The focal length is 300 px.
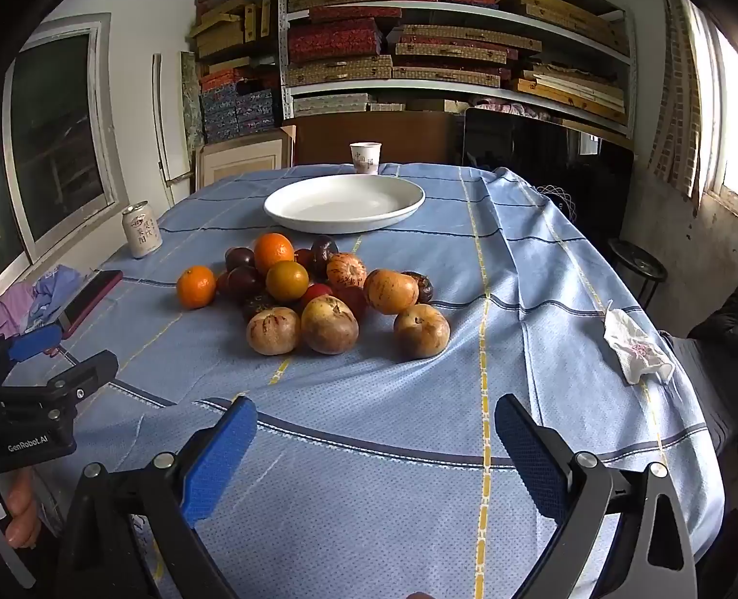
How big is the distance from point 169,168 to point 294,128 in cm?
77.5

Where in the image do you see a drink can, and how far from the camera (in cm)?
[142, 229], 39.0 cm

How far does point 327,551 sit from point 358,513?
1.06 inches

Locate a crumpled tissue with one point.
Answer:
(633, 349)

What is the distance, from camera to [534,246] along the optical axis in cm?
36.9

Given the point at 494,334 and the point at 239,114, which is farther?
the point at 239,114

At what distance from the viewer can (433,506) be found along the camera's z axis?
0.416 feet

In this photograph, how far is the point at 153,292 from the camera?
322mm

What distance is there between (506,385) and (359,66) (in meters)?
1.549

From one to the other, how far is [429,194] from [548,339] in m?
0.413

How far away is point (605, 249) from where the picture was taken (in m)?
1.232

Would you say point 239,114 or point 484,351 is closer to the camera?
point 484,351

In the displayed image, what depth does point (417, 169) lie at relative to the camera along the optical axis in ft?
2.332

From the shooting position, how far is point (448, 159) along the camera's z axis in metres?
1.330

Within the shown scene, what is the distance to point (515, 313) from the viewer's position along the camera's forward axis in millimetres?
262

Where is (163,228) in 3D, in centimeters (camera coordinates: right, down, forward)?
(-43.4, -15.5, 50.7)

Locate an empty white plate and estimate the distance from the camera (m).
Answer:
(344, 203), 0.513 m

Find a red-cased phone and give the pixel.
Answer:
[88, 295]

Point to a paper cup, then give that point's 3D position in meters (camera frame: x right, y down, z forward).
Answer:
[366,158], at (-0.008, -0.327, 0.633)

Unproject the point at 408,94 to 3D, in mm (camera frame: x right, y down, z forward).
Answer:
(200, -1107, 1308)

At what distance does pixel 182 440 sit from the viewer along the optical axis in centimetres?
14.0

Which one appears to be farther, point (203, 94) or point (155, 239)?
point (203, 94)
